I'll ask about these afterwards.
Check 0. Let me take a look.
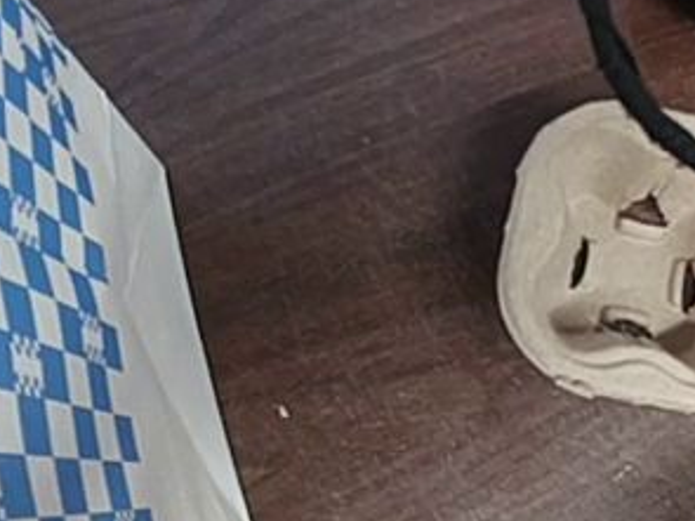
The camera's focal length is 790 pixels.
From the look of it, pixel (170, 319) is 11.0 inches from the camera.
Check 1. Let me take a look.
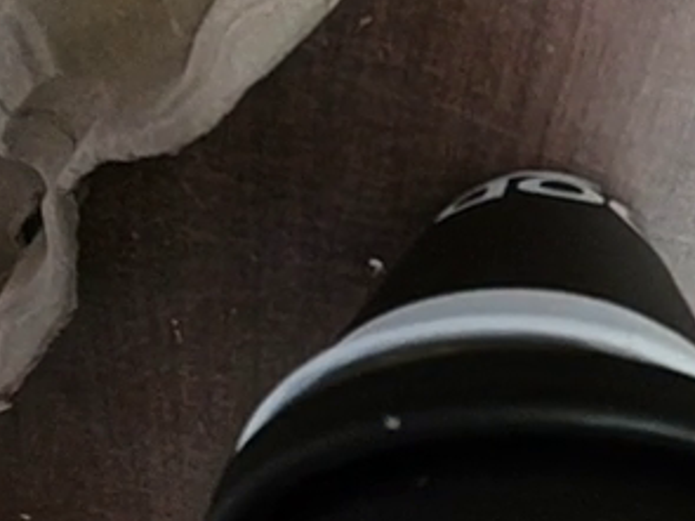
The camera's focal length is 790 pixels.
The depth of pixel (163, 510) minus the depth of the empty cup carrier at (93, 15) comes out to 3.7 inches.
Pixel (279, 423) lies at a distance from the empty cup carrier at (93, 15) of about 5.4 inches.
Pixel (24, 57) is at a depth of 6.8 inches.
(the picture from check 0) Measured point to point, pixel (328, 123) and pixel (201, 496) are 6.3 inches apart.
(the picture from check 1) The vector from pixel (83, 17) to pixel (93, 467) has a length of 6.6 inches.
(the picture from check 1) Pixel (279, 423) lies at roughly 3.3 inches from the camera.
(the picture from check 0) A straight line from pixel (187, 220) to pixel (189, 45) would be 3.2 inches long.
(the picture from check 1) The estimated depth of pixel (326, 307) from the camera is 8.9 inches.
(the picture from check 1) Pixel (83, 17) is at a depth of 7.1 inches.
